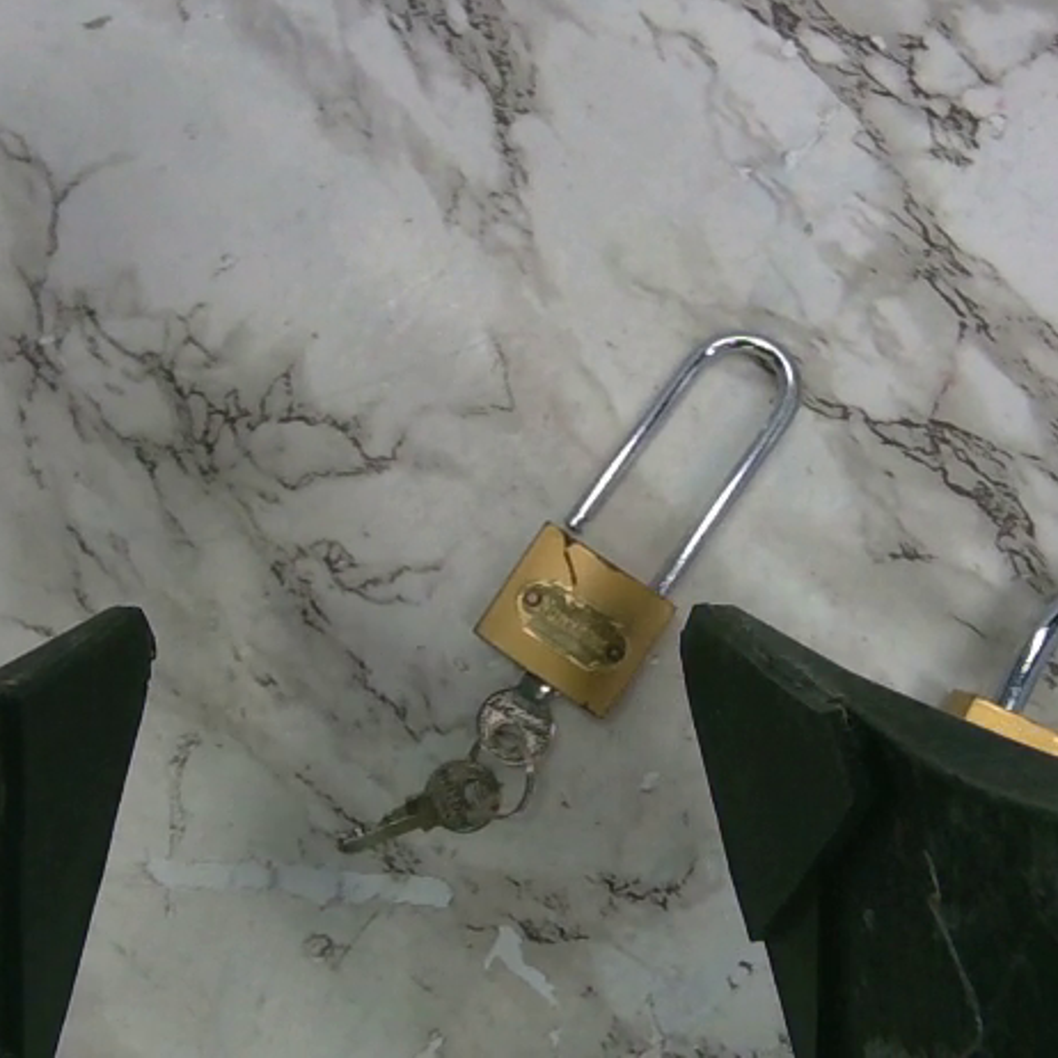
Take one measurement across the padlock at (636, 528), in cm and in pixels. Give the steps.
Physical size: about 8.0 cm
Edges: (536, 679), (762, 340)
Size in pixels = sqrt((762 - 536)^2 + (679 - 340)^2) = 407 px
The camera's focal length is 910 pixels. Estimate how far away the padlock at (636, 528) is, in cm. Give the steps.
Distance = focal length * physical size / size in pixels = 910 * 8.0 / 407 = 17.9 cm
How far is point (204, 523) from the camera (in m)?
0.190
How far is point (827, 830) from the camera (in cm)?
9.5
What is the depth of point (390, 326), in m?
0.189
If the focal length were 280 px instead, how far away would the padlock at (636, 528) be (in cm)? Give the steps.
Distance = focal length * physical size / size in pixels = 280 * 8.0 / 407 = 5.5 cm
